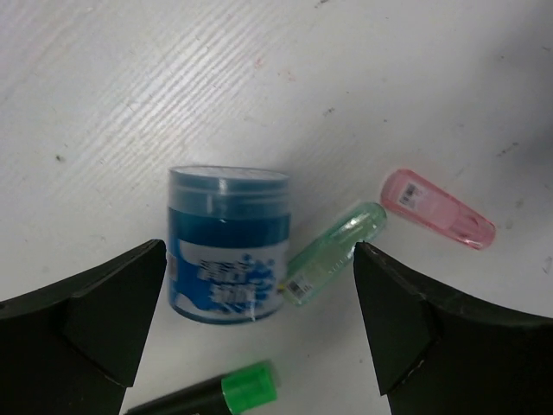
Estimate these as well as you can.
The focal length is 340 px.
Question: How long would a straight line from the blue-white roll at (226,245) to the green capsule at (338,252) be? Reply in plain English.
Answer: The estimated distance from the green capsule at (338,252) to the blue-white roll at (226,245) is 8.9 cm.

Question: Taking depth into account, what's the distance between the pink capsule at (436,207) and pixel (37,373)? Reply in plain English.
Answer: The segment joining the pink capsule at (436,207) and pixel (37,373) has a length of 21.4 cm.

Question: Estimate the camera's range to pixel (550,213). Reply in plain English.
Answer: The distance between the lens and pixel (550,213) is 23.8 cm.

Question: Is the blue-white roll at (226,245) nearer to the camera than the green capsule at (338,252), or the other way round? Reply in plain English.
Answer: Of the blue-white roll at (226,245) and the green capsule at (338,252), the one nearer the lens is the blue-white roll.

Question: How far does the camera sit from the pink capsule at (436,207)? Reply in plain English.
Answer: The distance from the camera to the pink capsule at (436,207) is 21.4 cm.

Question: Compared to pixel (473,382), how much farther from the lens is pixel (203,137)? Reply in plain English.
Answer: The depth of pixel (203,137) minus the depth of pixel (473,382) comes out to 13.9 cm.

